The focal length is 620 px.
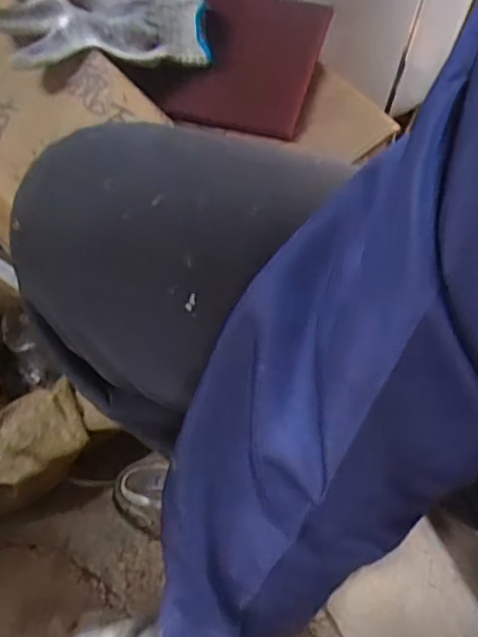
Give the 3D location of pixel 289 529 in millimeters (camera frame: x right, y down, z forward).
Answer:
(23, 98, 282)

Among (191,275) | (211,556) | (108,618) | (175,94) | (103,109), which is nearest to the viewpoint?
(191,275)

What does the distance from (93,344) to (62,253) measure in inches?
1.92

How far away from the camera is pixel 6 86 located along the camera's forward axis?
1.725 feet

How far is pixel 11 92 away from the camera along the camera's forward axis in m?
0.526

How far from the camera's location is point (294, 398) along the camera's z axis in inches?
10.63

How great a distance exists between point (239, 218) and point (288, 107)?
0.934 feet

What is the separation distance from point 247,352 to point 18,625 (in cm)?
52.6

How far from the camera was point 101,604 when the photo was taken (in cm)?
64.5

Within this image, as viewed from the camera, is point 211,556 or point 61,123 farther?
point 61,123

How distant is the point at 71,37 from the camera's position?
19.54 inches

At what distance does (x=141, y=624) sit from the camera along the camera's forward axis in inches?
16.08

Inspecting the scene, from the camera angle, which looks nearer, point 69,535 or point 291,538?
point 291,538

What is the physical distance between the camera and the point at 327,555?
0.290m

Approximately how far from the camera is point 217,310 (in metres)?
0.287

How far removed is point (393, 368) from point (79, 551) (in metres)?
0.569

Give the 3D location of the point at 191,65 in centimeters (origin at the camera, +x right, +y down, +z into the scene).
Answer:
(-4.0, -21.3, 54.7)

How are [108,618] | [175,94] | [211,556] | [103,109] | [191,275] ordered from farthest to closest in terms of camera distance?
[108,618], [175,94], [103,109], [211,556], [191,275]

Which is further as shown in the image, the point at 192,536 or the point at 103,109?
the point at 103,109

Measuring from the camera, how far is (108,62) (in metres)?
0.495

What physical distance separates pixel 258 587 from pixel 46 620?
435 millimetres

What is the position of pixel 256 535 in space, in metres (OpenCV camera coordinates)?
(0.008, 0.106, 0.296)

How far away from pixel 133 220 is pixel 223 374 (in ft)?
0.256
